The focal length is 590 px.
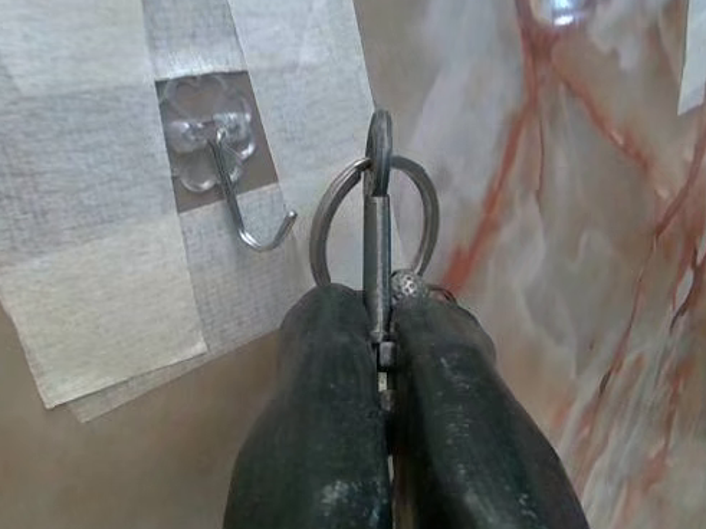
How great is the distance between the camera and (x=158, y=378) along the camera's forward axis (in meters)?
0.12

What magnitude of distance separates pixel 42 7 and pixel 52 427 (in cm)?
7.2

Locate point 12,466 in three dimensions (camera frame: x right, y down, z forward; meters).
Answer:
(-0.061, 0.036, 0.100)

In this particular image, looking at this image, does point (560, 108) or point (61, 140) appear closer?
point (61, 140)

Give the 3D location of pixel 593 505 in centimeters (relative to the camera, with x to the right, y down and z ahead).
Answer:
(13.3, 13.4, 31.9)

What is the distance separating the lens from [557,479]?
0.06m

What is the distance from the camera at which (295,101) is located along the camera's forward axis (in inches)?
5.00

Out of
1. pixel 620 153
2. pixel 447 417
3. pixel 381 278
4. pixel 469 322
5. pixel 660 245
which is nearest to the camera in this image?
pixel 447 417

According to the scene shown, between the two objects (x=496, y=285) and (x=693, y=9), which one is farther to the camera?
(x=693, y=9)

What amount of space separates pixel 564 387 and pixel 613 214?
0.08m

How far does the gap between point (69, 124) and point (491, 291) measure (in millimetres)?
143

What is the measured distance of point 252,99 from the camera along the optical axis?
12.0 centimetres

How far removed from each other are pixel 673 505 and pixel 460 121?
426mm

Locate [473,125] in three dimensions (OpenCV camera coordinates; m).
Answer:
(0.036, -0.041, 0.174)

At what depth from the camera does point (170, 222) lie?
11.2 centimetres

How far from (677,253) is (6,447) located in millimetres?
335

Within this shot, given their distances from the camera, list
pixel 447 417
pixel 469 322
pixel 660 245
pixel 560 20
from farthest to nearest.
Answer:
pixel 660 245, pixel 560 20, pixel 469 322, pixel 447 417

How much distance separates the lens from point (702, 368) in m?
0.42

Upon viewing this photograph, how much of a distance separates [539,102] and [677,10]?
4.48 inches

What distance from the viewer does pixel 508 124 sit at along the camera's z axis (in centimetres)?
18.6

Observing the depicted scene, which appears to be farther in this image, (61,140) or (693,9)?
(693,9)

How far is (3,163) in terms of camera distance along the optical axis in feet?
0.30

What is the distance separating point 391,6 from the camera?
14.1cm
